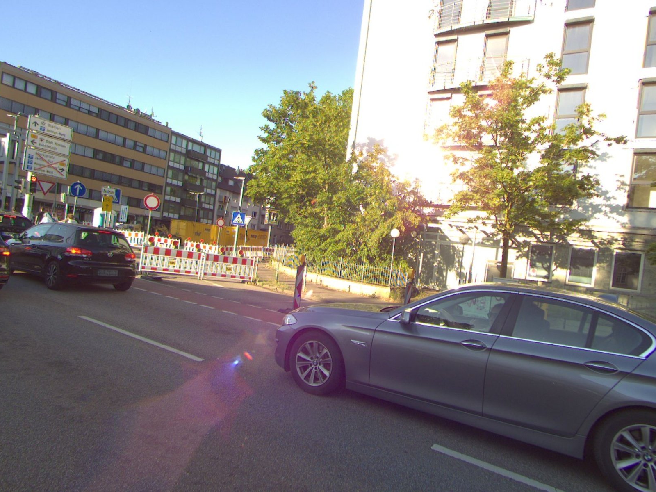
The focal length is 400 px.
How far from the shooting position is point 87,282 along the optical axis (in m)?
9.08

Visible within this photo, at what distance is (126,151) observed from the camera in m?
63.0

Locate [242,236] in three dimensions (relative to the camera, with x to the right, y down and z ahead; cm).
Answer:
(-1065, -117, 5101)

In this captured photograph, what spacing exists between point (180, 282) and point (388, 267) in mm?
8319

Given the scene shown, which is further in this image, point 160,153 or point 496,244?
point 160,153

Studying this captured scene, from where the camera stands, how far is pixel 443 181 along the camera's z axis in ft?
65.2

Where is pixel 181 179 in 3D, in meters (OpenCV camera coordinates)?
(-25.87, -11.29, 72.47)

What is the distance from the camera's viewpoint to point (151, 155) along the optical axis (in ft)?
219

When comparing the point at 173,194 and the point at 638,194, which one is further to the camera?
the point at 173,194

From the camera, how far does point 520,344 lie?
3.42 meters

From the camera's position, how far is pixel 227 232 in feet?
167

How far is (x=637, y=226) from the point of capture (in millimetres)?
15908

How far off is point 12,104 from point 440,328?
6323 centimetres

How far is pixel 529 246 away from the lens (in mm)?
17875

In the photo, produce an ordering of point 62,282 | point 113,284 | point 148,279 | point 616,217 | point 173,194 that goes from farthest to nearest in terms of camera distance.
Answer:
point 173,194 → point 616,217 → point 148,279 → point 113,284 → point 62,282

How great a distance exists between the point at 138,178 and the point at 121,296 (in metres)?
62.1

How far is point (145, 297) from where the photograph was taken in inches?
394

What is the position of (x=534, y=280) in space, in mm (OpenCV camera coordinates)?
(9173, 1466, 17730)

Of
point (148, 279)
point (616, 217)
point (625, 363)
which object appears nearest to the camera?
point (625, 363)

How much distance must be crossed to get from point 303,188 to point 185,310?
12.7m

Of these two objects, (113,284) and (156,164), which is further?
(156,164)

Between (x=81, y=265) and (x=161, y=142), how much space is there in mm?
65470

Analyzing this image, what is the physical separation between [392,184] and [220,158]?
6482 cm
